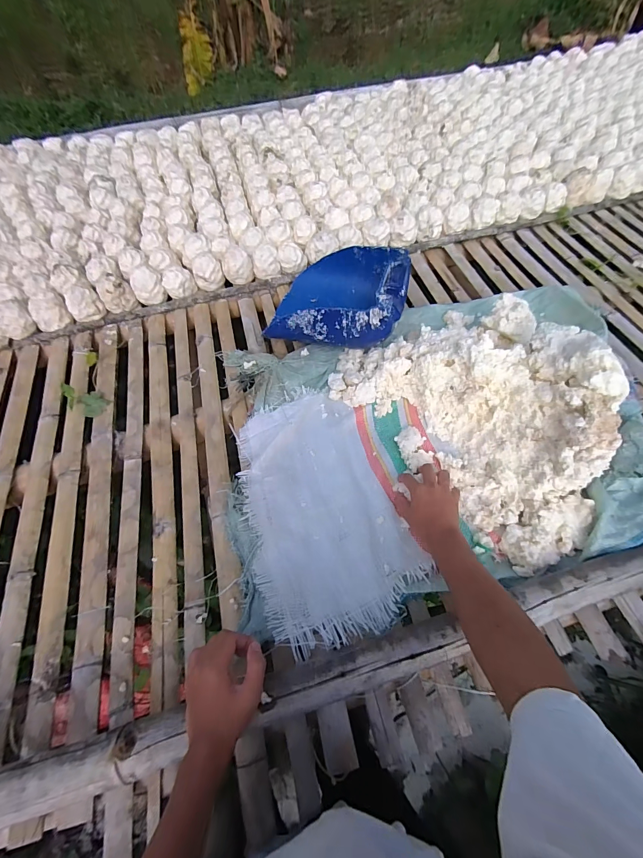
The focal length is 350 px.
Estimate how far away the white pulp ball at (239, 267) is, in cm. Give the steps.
Opposite edges: (235, 244), (235, 285)
True size ~ 11.9 cm
Apparent size = 285 - 244 = 41 px
Depth = focal length * true size / apparent size = 350 * 11.9 / 41 = 101.6 cm
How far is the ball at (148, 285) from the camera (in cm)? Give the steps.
Opposite edges: (140, 265), (154, 305)
True size ~ 11.5 cm
Apparent size = sqrt((154 - 140)**2 + (305 - 265)**2) = 42 px
Depth = focal length * true size / apparent size = 350 * 11.5 / 42 = 95.8 cm
